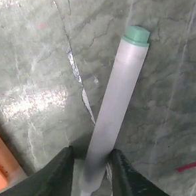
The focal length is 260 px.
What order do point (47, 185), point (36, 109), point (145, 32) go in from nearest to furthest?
1. point (47, 185)
2. point (145, 32)
3. point (36, 109)

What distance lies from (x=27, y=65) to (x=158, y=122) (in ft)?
0.246

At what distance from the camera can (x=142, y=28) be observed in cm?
12.1

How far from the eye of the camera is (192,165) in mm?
149

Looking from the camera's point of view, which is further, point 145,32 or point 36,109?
point 36,109

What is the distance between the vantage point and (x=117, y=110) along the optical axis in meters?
0.132

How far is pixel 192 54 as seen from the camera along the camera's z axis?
127mm

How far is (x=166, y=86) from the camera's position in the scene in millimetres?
134

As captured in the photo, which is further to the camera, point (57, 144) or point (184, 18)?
point (57, 144)

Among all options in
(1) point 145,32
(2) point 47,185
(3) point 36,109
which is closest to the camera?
(2) point 47,185

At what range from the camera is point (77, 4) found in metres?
0.123

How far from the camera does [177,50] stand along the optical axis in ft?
0.417

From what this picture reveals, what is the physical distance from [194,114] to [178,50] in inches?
1.41

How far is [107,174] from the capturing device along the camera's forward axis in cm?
15.4

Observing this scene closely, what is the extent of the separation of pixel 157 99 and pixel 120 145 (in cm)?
3.4

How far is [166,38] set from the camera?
0.412 feet

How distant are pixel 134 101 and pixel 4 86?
0.226 feet

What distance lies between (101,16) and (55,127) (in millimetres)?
64

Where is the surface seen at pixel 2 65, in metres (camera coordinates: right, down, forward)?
(-0.049, -0.016, 0.136)

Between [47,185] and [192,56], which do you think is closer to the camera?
[47,185]

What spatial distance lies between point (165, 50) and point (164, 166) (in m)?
0.068

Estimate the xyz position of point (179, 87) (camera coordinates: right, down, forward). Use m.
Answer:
(0.042, -0.005, 0.133)

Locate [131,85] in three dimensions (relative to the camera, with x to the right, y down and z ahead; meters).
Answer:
(0.016, -0.006, 0.127)
